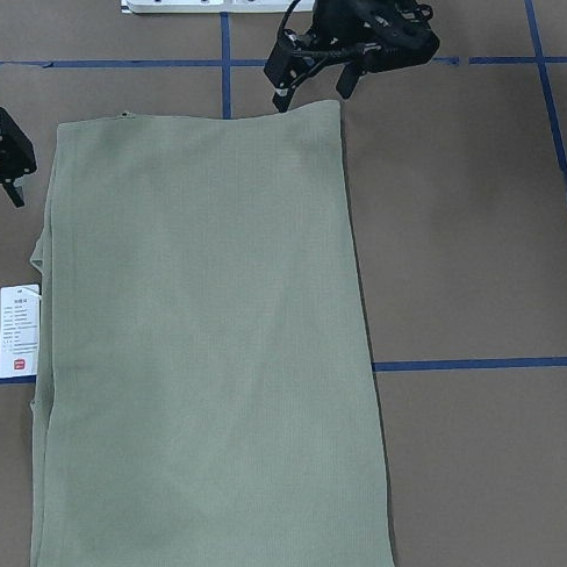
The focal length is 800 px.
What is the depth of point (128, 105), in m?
0.96
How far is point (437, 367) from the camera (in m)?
0.84
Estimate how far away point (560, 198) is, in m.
0.94
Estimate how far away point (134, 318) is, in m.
0.85
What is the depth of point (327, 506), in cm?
76.5
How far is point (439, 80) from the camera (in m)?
1.01
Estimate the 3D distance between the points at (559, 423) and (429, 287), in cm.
19.4
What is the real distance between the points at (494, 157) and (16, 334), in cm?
58.0
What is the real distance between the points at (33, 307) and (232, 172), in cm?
26.7
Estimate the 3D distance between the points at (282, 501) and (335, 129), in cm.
42.5
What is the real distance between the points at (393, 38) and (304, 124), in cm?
20.1
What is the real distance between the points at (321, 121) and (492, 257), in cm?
25.2
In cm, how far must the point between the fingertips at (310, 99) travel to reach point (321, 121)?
2.9
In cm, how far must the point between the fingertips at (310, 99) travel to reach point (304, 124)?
3.0
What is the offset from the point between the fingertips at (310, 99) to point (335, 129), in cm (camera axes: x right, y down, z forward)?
2.9, 3.4, 0.5
